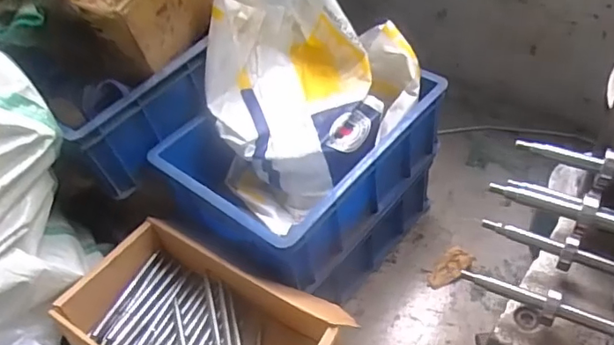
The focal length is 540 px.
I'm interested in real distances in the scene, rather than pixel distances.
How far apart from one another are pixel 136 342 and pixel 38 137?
31.1 centimetres

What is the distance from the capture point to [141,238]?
0.84 metres

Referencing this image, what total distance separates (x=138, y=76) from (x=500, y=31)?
2.453 feet

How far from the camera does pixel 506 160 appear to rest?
1.09m

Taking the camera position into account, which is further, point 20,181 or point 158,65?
point 158,65

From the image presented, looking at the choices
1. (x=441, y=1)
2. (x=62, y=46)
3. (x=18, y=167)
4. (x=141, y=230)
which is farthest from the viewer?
(x=441, y=1)

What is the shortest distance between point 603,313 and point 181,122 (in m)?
0.68

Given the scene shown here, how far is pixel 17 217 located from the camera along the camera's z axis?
723 millimetres

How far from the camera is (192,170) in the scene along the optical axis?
896mm

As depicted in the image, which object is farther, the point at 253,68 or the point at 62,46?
the point at 253,68

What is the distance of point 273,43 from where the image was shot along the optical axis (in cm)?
92.5

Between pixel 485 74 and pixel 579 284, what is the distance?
840mm

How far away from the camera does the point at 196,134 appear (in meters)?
0.90

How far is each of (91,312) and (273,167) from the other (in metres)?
0.34

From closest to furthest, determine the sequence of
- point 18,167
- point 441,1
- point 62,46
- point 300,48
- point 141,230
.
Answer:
point 18,167, point 62,46, point 141,230, point 300,48, point 441,1

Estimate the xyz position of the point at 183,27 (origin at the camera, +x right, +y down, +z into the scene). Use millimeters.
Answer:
(-176, -208, 818)

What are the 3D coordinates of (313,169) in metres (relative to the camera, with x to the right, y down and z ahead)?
(0.011, -0.004, 0.828)

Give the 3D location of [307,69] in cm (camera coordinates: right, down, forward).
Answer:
(0.3, -17.5, 93.8)

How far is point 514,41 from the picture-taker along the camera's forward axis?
3.660 feet

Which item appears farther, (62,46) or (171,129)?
(171,129)

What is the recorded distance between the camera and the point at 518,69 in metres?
1.13

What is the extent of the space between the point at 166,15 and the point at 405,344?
0.62 m

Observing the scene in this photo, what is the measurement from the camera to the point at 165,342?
2.555 feet
